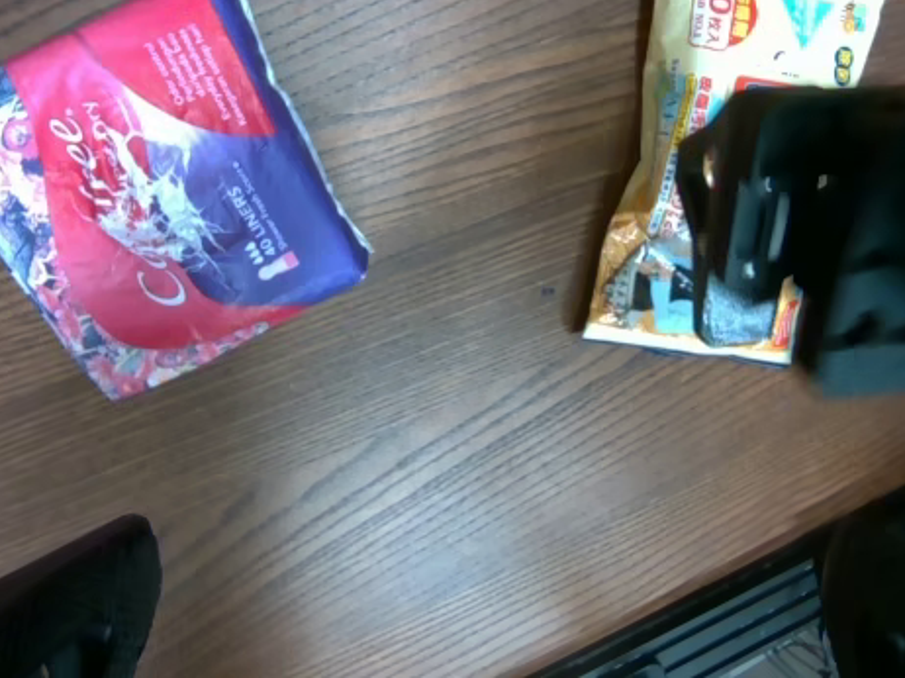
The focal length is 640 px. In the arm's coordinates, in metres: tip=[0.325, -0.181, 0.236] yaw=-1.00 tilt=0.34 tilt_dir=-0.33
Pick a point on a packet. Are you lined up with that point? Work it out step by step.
Packet: pixel (122, 155)
Where the gripper would land: (351, 279)
Gap right in the picture ≈ -0.085 m
Gap up in the picture ≈ 0.059 m
Picture right, in the arm's axes = (cos(yaw), sin(yaw)) = (cos(-1.00), sin(-1.00)) = (0.540, -0.841)
Picture up, in the arm's axes = (-sin(yaw), cos(yaw)) = (0.841, 0.540)
Move = gap right * picture right + gap up * picture up = -0.085 * (0.540, -0.841) + 0.059 * (0.841, 0.540) = (0.004, 0.103) m
New position = tip + move = (0.325, -0.181) + (0.004, 0.103) = (0.329, -0.078) m
Distance to move = sqrt(0.004^2 + 0.103^2) = 0.103 m
Lined up (within 0.02 m)? 0.103 >= 0.02, so no
